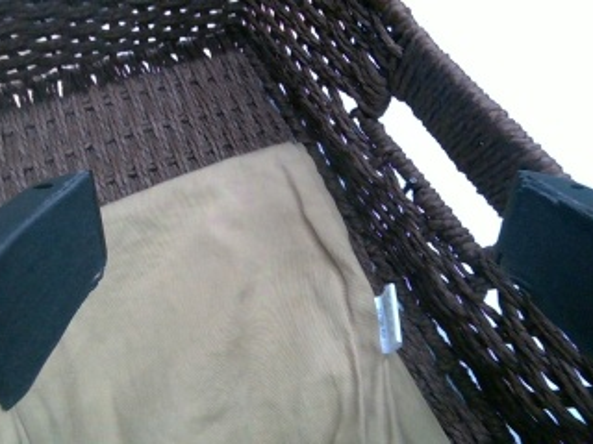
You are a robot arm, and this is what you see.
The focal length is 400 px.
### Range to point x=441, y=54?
6.1 inches

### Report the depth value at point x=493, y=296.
6.6 inches

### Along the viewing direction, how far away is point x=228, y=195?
8.2 inches

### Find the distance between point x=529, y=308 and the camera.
6.2 inches

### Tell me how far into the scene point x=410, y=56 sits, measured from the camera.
6.5 inches

